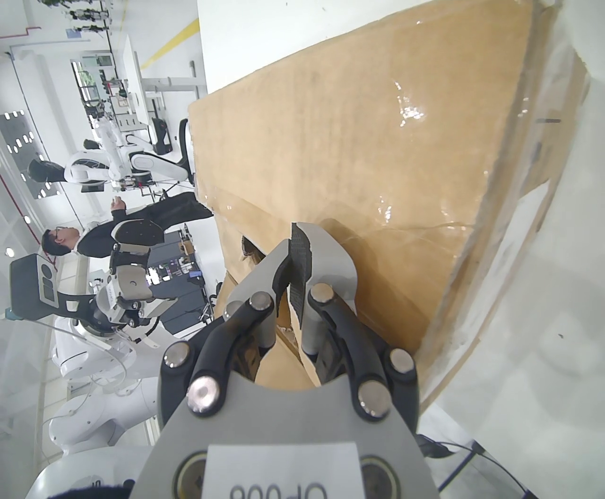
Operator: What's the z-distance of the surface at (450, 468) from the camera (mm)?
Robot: 859mm
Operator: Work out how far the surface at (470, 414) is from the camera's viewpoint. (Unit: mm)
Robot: 253mm
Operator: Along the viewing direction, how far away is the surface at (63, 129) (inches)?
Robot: 181.9in
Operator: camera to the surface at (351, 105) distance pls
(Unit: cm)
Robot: 9.0cm
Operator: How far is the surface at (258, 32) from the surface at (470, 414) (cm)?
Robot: 62.0cm
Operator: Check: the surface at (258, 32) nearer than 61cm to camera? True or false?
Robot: true
